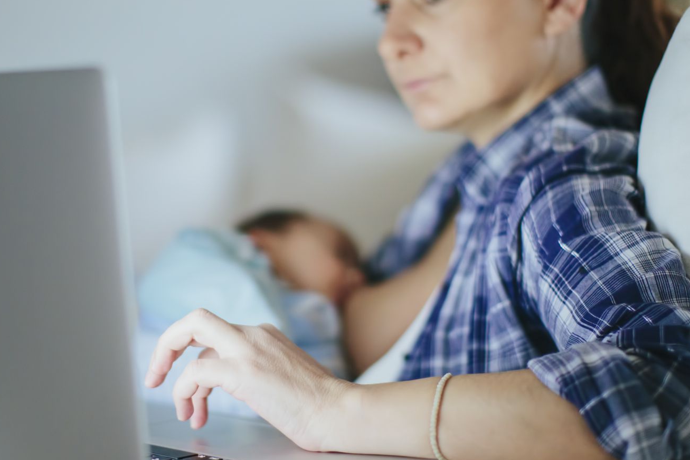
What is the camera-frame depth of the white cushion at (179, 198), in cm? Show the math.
Opposite edges: (219, 109), (138, 274)
Actual size parallel to the image plane: about 41.3 cm
Size in the image = sqrt((219 - 138)^2 + (274 - 109)^2) = 184 px
Focal length: about 860 px
Distance from the camera = focal length * actual size / size in the image = 860 * 41.3 / 184 = 193.0 cm
